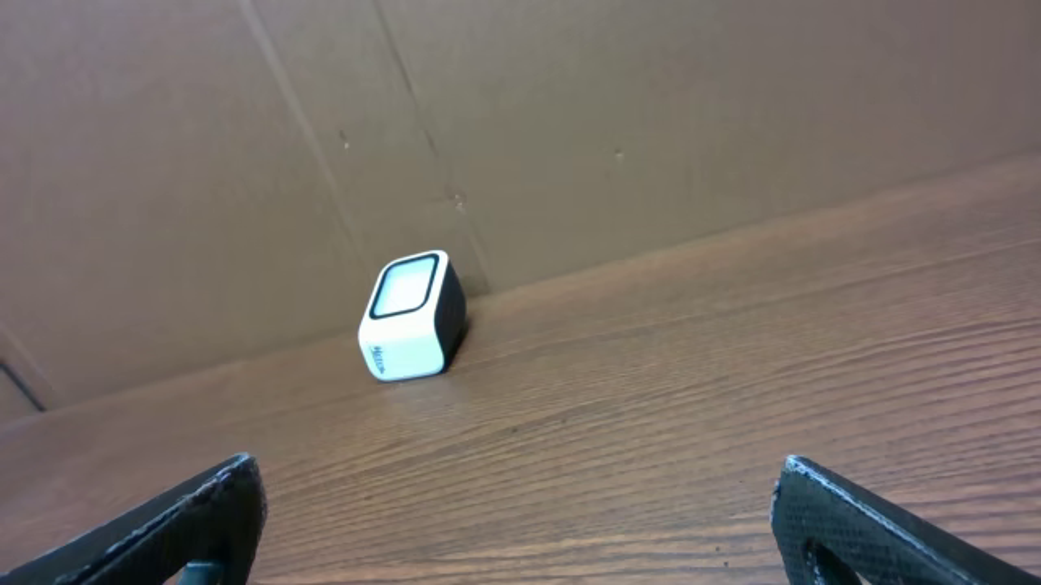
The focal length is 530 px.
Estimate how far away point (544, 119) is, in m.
0.570
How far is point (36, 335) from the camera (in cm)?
83.7
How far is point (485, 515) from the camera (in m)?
0.343
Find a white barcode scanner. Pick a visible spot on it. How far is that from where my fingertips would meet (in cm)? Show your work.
Where the fingertips would meet: at (514, 484), depth ≈ 9.5 cm
White barcode scanner: at (413, 322), depth ≈ 51.4 cm
Ahead = object depth − fingertip depth = 51.4 − 9.5 = 41.9 cm
Right of the fingertips ≈ -9.9 cm
Down from the fingertips ≈ -0.4 cm
Total distance = √(ahead² + right² + down²) = √(41.9² + (-9.9)² + (-0.4)²) = 43.1 cm
